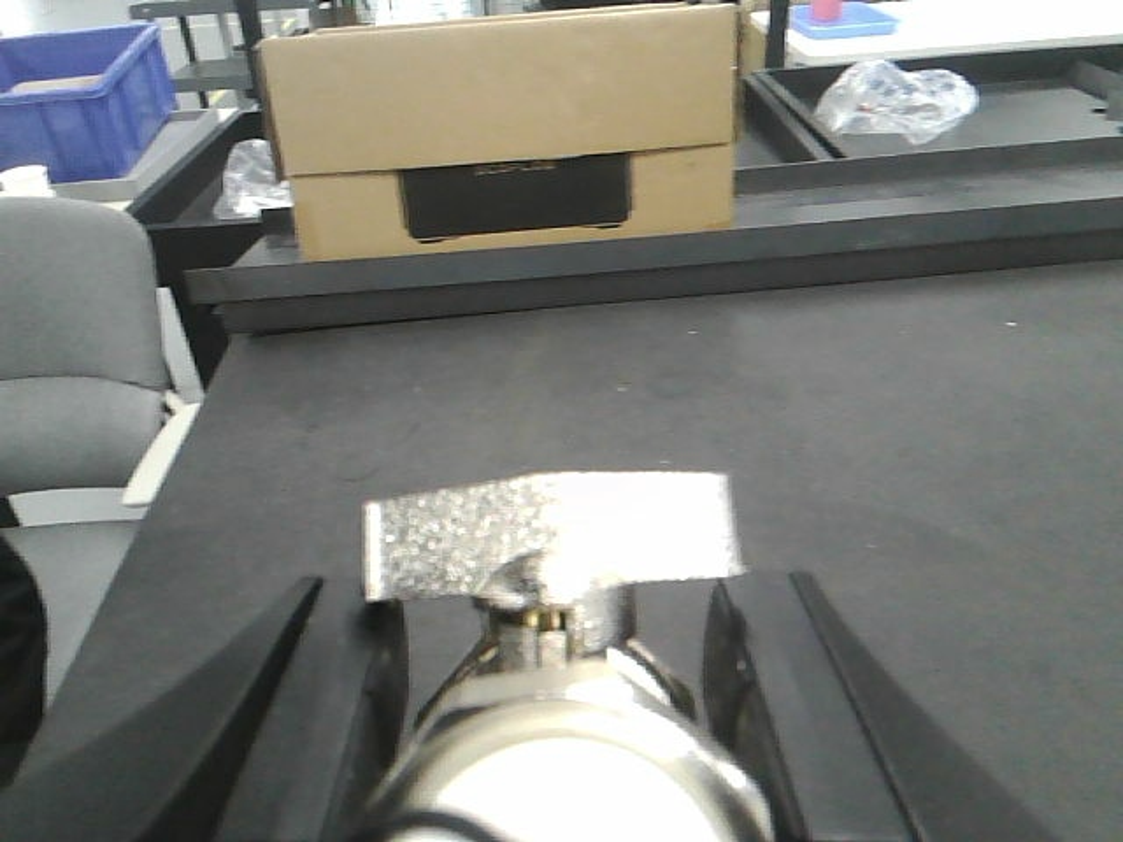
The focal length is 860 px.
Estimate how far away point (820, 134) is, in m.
1.54
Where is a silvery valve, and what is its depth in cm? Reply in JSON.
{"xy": [548, 535], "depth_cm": 9.8}
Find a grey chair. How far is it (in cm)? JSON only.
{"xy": [71, 369], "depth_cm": 115.4}
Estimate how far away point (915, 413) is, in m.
0.76
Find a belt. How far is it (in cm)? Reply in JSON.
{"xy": [878, 404], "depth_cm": 77.7}
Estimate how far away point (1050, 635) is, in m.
0.55
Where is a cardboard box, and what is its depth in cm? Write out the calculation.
Position in the image: (500, 123)
Opposite edges: (274, 149), (737, 113)
Size in the image = √((737 - 274)² + (149 - 113)²) = 464 px
True size ≈ 47.1 cm
Depth = focal length · true size / size in the image = 860 · 47.1 / 464 = 87.3 cm
